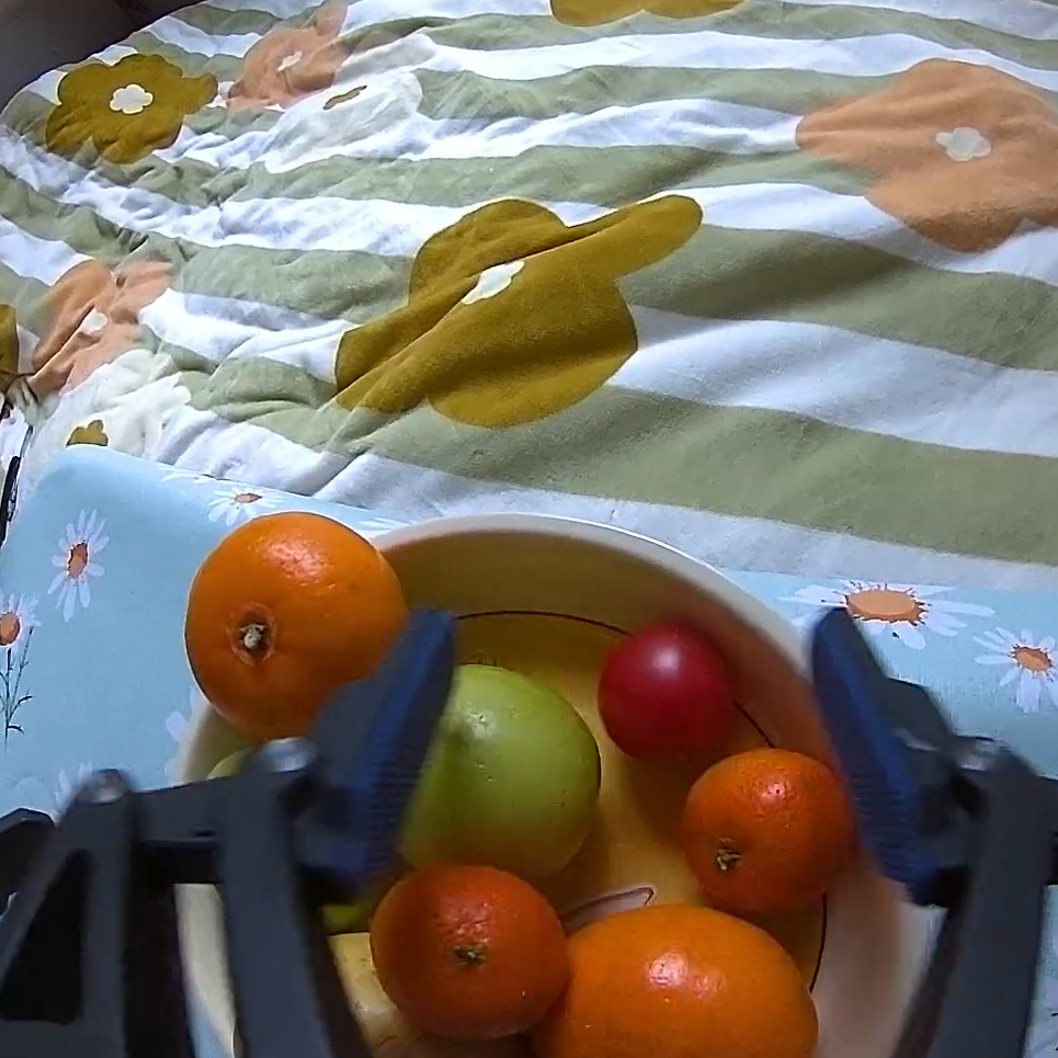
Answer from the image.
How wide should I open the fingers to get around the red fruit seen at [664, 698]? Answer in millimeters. 31
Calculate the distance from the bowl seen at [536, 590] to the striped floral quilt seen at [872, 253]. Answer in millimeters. 372
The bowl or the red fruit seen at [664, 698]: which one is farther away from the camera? bowl
